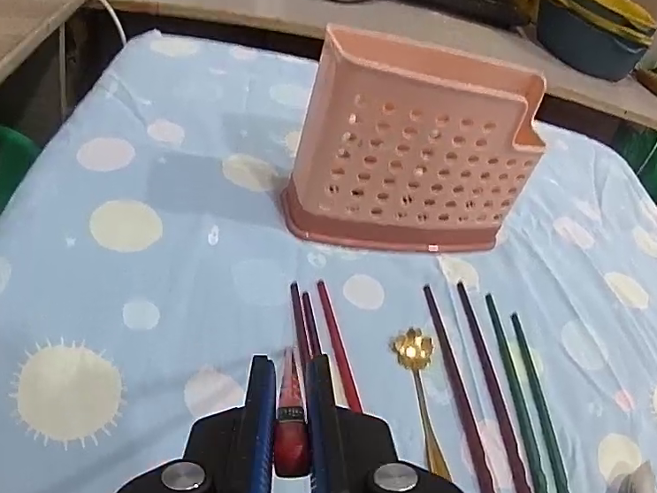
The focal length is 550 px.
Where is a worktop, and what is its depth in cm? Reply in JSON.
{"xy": [148, 292], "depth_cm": 34.2}
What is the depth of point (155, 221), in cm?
38.8
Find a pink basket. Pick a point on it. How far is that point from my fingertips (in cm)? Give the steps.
Where the fingertips would meet: at (289, 370), depth ≈ 13.1 cm
Pink basket: at (413, 168), depth ≈ 37.1 cm
Ahead = object depth - fingertip depth = 37.1 - 13.1 = 24.0 cm
Right of the fingertips ≈ 8.6 cm
Down from the fingertips ≈ -7.6 cm
Total distance = √(ahead² + right² + down²) = √(24.0² + 8.6² + (-7.6)²) = 26.6 cm
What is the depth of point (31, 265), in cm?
33.5
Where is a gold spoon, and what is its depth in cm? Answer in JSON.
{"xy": [417, 381], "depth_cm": 33.3}
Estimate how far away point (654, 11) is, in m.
1.044
